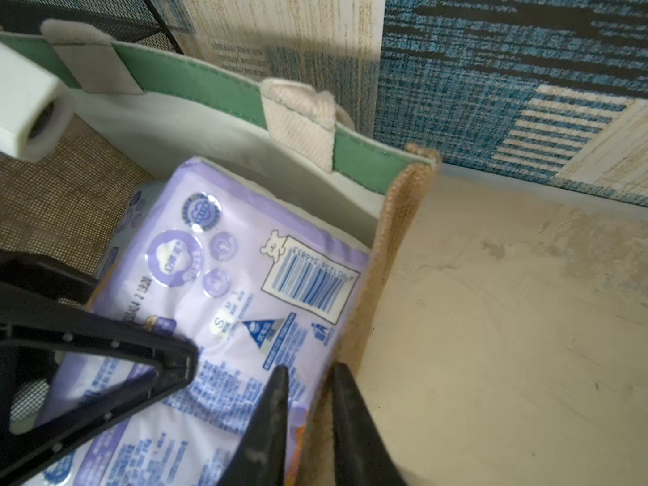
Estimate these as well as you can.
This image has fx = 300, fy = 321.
Taken left-right from the claw, the white printed pack @ x=233, y=274 is located 3.6 centimeters left.
In the wrist view, the vertical jog that puts the tool tip in line with the bag @ x=161, y=108 is 6.0 centimeters up.
In the end effector frame, the vertical misalignment between the approach axis and the white printed pack @ x=233, y=274 is 0.5 centimeters up.
The left/right gap between the gripper fingers and the bag @ x=161, y=108 measures 9.2 centimeters left.
The forward distance from the fingertips along the gripper's axis to the white printed pack @ x=233, y=274 is 4.8 centimeters.
